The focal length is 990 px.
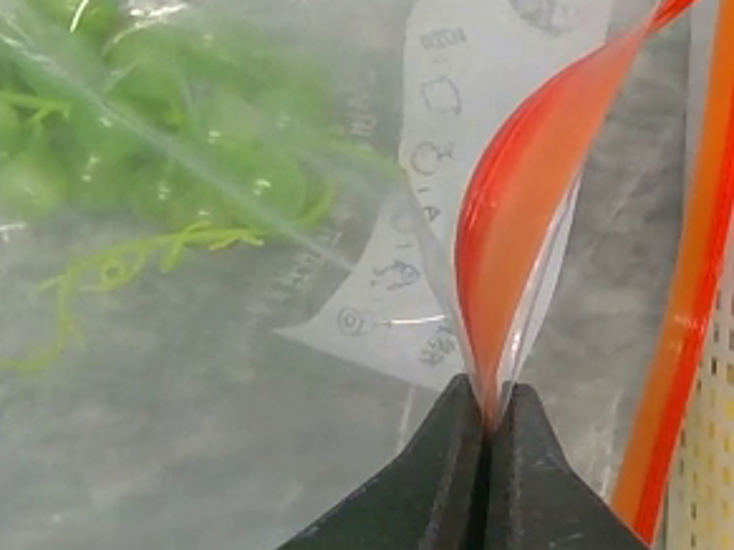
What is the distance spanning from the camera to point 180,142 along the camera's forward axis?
294 mm

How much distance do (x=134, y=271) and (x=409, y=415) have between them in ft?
0.313

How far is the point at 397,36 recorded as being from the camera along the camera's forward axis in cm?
30.8

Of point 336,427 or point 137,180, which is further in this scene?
point 336,427

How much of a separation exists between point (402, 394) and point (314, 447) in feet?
0.105

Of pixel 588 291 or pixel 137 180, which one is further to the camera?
pixel 588 291

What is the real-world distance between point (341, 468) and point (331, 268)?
0.064m

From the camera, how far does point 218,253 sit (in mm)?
301

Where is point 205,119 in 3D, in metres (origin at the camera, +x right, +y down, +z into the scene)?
(-0.045, -0.044, 0.295)

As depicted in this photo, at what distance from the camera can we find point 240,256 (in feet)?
0.994

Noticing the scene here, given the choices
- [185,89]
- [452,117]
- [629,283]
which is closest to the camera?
[185,89]

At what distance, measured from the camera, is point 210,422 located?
30.6cm

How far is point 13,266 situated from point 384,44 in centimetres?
12.3

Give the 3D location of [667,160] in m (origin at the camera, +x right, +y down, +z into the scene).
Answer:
(0.106, -0.041, 0.338)

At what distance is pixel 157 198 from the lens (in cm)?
29.4

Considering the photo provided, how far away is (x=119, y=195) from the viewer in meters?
0.292

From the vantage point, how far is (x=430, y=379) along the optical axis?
32.3 cm

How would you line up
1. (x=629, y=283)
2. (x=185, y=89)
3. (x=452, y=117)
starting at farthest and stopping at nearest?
(x=629, y=283), (x=452, y=117), (x=185, y=89)

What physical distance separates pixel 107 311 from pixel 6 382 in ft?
0.105

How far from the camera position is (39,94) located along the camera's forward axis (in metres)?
0.283

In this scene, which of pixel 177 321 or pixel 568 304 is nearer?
pixel 177 321

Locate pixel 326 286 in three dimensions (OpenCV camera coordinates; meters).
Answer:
(-0.011, 0.004, 0.310)

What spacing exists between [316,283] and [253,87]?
61 mm
